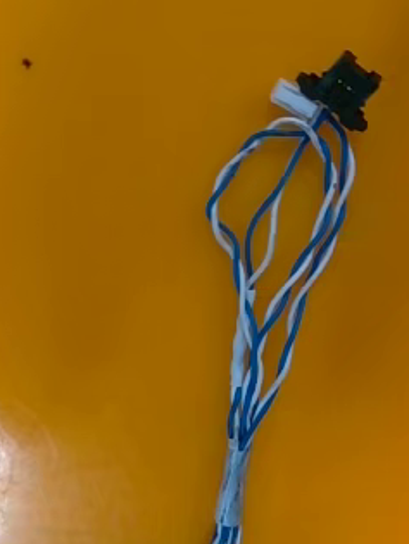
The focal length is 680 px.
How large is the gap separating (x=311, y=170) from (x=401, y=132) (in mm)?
19

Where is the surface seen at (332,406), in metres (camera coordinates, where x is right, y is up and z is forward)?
(0.027, -0.028, 0.144)

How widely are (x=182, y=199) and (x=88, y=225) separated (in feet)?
0.06

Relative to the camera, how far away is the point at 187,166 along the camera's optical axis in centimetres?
13.1

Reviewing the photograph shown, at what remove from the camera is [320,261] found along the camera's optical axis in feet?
0.45

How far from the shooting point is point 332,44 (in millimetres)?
129

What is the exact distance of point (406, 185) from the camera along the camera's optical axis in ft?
0.45

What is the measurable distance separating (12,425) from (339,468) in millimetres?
70

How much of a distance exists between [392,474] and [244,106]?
0.276 feet

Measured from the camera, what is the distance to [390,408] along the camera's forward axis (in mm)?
146

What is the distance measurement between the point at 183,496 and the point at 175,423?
0.02 m

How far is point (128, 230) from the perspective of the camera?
132 mm

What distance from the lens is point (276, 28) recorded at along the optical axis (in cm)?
12.7

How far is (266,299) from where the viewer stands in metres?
0.14

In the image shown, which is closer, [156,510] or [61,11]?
[61,11]

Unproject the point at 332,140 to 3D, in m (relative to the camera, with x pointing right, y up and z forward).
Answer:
(0.024, 0.025, 0.132)

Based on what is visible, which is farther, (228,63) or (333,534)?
(333,534)

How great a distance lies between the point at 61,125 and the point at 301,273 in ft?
0.18

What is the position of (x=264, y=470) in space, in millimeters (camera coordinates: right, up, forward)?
(13, -42, 146)

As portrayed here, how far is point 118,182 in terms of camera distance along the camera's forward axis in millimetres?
130

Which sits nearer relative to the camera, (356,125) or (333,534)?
(356,125)
